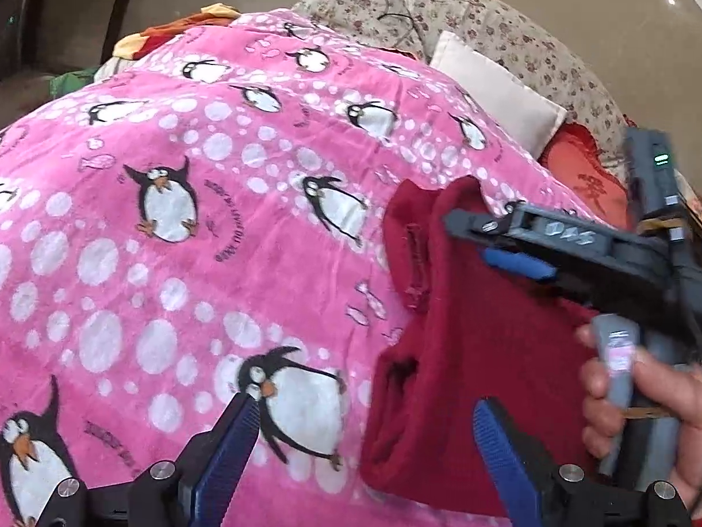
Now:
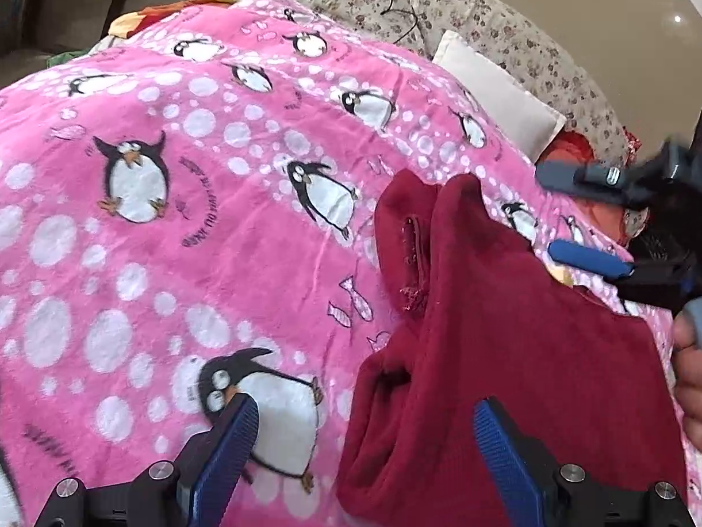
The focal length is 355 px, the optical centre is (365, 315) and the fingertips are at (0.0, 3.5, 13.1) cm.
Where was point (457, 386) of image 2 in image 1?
[463, 372]
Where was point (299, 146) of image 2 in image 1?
[311, 162]
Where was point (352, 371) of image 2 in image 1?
[370, 364]
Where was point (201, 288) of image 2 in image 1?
[234, 297]
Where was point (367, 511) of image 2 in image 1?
[387, 487]
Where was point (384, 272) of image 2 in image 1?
[393, 275]
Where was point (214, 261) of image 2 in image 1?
[244, 273]
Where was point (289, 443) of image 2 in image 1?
[318, 428]
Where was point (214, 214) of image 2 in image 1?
[241, 231]
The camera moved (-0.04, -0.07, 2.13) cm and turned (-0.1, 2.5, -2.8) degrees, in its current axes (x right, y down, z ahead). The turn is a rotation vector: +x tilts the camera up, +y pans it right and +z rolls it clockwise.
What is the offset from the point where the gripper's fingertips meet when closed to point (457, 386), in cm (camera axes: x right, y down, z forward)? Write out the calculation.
In image 1: (463, 372)
Lens distortion: small
Corrected for the turn = (463, 372) rotated by (0.1, -2.5, 2.8) degrees = (444, 375)
Shift in x = 444 - 457 = -13 px
Pixels from centre = 444 - 365 = 79 px
Depth = (focal length * move right - pixels from centre * move ahead) / shift = (355 * (-0.04) - 79 * 2.13) / (-13) = (-14.2 - 168.27) / (-13) = -182.47 / (-13) = 14.0 cm
Right of the camera ≈ 3.8 cm
Down from the camera ≈ 2.9 cm
Offset = (right, down, depth) - fingertips = (3.8, 2.9, 14.0) - (0.0, 3.5, 13.1) = (3.8, -0.6, 0.9) cm
Between the fingers? maybe
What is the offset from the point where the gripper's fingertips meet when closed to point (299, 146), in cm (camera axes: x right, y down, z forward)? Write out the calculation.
In image 1: (311, 162)
Lens distortion: too large to triangulate
Estimated depth ≈ 20.5 cm
Right of the camera ≈ -4.2 cm
Down from the camera ≈ -10.8 cm
Offset = (right, down, depth) - fingertips = (-4.2, -10.8, 20.5) - (0.0, 3.5, 13.1) = (-4.2, -14.3, 7.4) cm
Between the fingers? no
